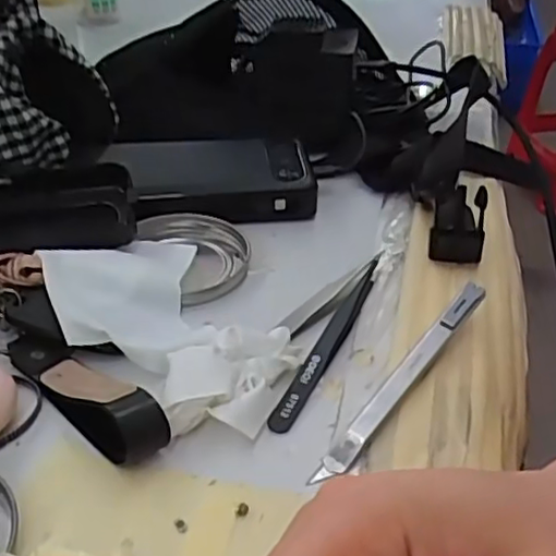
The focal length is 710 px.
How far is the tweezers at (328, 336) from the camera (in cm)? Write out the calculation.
Opposite edges: (379, 256), (270, 430)
True size across the line of sight ~ 10.1 cm
Size in pixels = sqrt((379 - 270)**2 + (430 - 256)**2) = 205 px
Depth = focal length * true size / size in pixels = 710 * 10.1 / 205 = 35.0 cm
